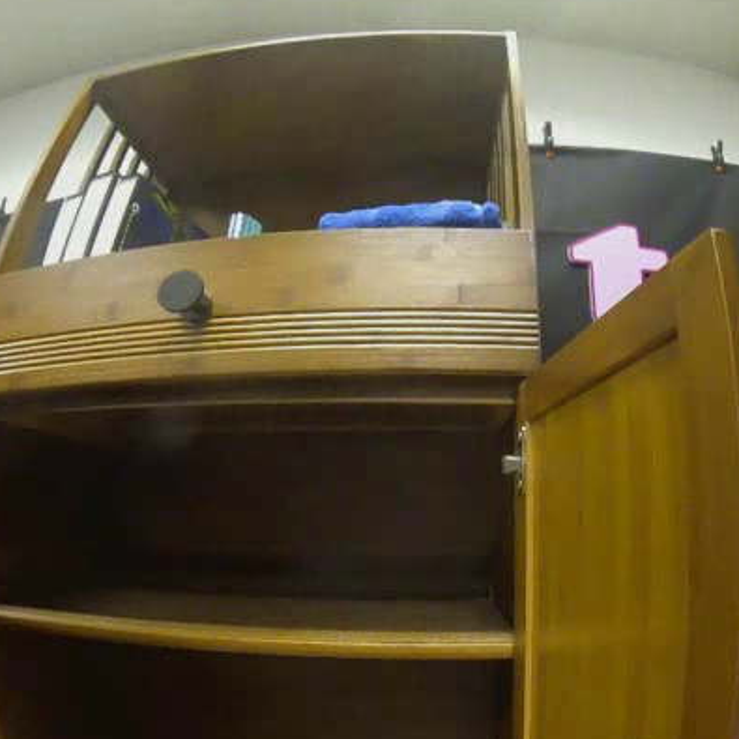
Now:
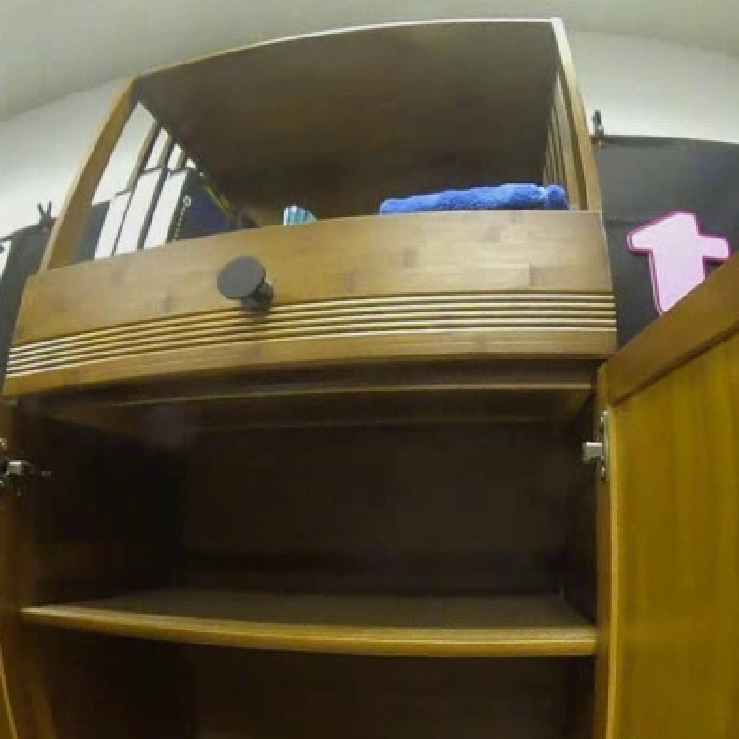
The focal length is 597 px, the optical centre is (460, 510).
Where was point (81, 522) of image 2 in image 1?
[24, 524]
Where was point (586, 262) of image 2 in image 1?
[513, 281]
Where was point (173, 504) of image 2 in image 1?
[112, 506]
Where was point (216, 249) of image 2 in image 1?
[159, 260]
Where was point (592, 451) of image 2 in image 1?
[511, 465]
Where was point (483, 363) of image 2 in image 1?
[409, 378]
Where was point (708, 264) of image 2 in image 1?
[643, 277]
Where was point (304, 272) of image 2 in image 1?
[242, 285]
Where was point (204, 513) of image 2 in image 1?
[143, 516]
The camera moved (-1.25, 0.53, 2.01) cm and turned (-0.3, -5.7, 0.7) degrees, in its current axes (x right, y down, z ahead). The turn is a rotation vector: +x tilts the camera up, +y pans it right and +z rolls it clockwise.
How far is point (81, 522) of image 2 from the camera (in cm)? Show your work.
In image 1: (24, 524)
Lens distortion: too large to triangulate
Depth ~ 56.0 cm
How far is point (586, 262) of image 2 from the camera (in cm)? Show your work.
In image 1: (513, 281)
Lens distortion: too large to triangulate
Depth ~ 41.2 cm
